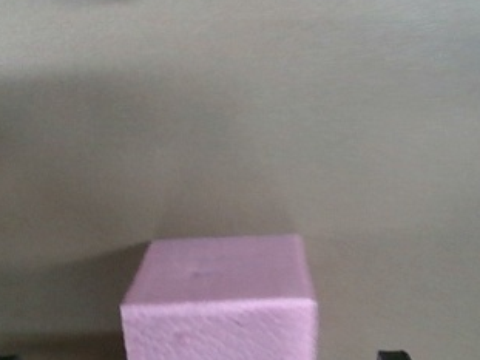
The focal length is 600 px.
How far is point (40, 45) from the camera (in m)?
0.228
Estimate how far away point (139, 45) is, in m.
0.228
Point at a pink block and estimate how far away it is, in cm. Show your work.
Location: (218, 312)
Edge pixels: (128, 359), (315, 354)
Size in pixels = sqrt((315 - 128)^2 + (359 - 354)^2) = 187 px
Real size ≈ 5.6 cm
Distance from the camera = focal length * real size / size in pixels = 600 * 5.6 / 187 = 18.0 cm
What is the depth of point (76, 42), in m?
0.228
